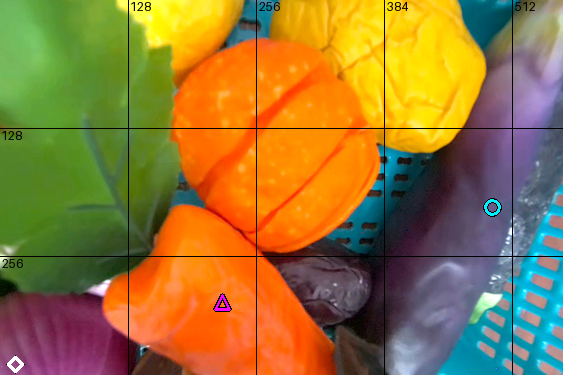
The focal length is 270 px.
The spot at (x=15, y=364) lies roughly 7.9 cm from the fingertips.
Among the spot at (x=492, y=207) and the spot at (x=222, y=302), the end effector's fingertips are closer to the spot at (x=222, y=302).
